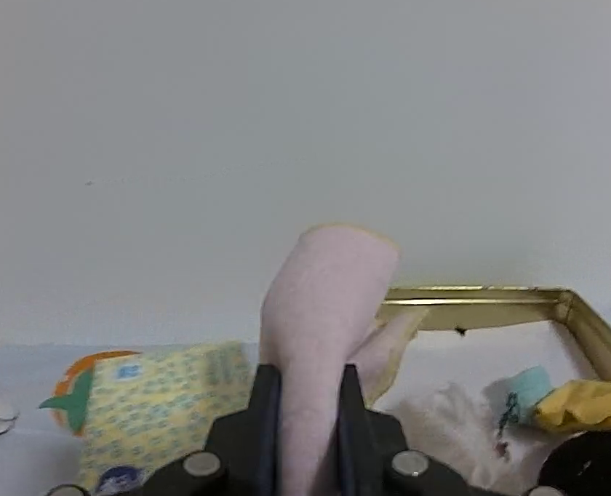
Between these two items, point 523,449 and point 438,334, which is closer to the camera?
point 523,449

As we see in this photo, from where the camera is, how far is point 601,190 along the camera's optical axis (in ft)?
1.070

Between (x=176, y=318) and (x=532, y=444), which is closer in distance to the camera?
(x=532, y=444)

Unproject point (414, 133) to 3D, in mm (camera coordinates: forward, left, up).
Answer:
(293, -74, 78)

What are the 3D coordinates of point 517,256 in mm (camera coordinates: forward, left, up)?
(348, -178, -6)

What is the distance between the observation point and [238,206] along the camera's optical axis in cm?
30.2

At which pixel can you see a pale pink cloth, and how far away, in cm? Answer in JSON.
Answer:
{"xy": [326, 323], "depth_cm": 12.3}

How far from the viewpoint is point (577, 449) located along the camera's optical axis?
7.26 inches

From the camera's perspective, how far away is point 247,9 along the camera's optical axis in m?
0.246

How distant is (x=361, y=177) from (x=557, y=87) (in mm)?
169

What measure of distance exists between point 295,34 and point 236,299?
193 mm

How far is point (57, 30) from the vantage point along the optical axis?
0.234m

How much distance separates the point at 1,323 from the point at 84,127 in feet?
0.624

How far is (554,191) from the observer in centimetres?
32.3

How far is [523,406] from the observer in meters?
0.247

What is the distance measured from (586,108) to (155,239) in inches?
13.59

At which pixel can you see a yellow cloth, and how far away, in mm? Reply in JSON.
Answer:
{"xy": [602, 406], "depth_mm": 194}

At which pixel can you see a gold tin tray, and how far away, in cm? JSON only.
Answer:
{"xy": [595, 330], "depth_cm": 29.1}

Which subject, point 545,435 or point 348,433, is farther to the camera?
point 545,435

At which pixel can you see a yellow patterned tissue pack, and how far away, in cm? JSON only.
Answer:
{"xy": [166, 410], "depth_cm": 18.8}

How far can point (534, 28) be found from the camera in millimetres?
262
